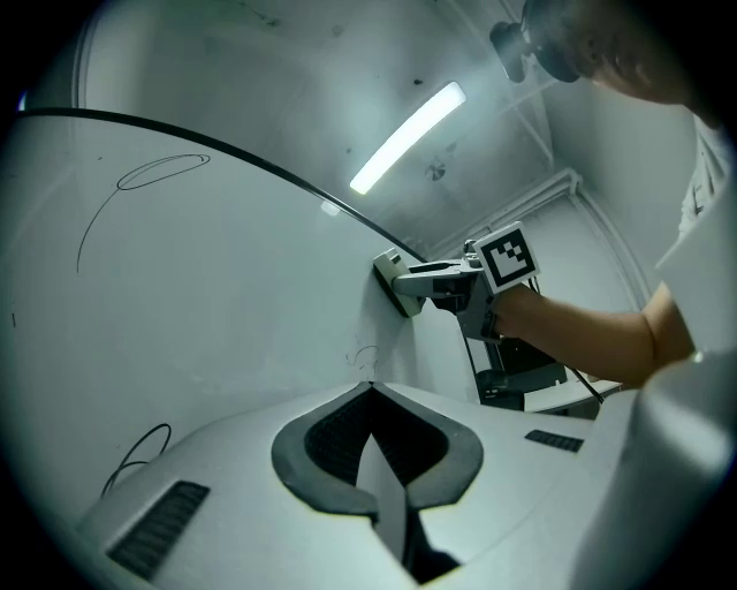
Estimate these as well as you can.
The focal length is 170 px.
> Next: depth of the point at <477, 396> minus depth of the point at <290, 191>.
A: 10.0 cm
B: 21.6 cm
B
> When you look at this photo, can you tell me which of the two, the point at <476, 353> or the faint scribble at <362, 357>, is positioned farther away from the camera that took it?
A: the faint scribble at <362, 357>
B: the point at <476, 353>
B
> Need depth of the point at <222, 273> from the camera.
A: 11.8 cm
B: 2.9 cm
C: 23.8 cm
D: 5.8 cm
A
> Quick one: the point at <298, 328> or the point at <514, 350>, which is farther out from the camera?
A: the point at <298, 328>
B: the point at <514, 350>
B
> Depth of the point at <219, 387> from the viewer?
A: 8.7 cm
B: 34.7 cm
C: 17.4 cm
D: 4.4 cm
A
> dist the faint scribble at <362, 357> to the point at <298, 328>?
A: 51.0 cm
B: 8.0 cm
C: 14.9 cm
D: 27.5 cm
B
> Compute the norm of the vector from the point at <514, 350> to the point at <219, 387>.
A: 292.1 cm
B: 413.5 cm
A
